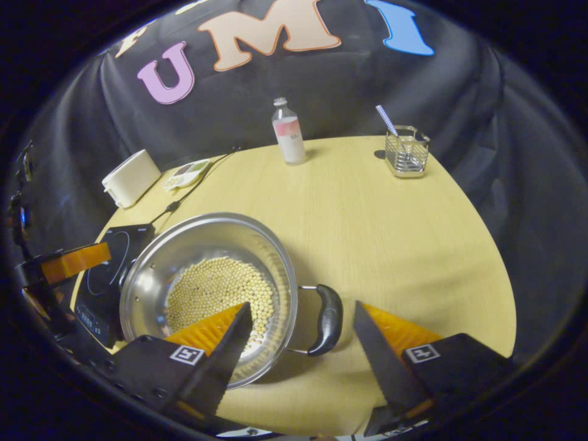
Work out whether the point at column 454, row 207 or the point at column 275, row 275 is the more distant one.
the point at column 454, row 207
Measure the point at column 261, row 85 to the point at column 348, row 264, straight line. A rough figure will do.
60 cm
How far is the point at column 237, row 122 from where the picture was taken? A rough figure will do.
58 cm
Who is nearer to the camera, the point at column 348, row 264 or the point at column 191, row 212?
the point at column 348, row 264
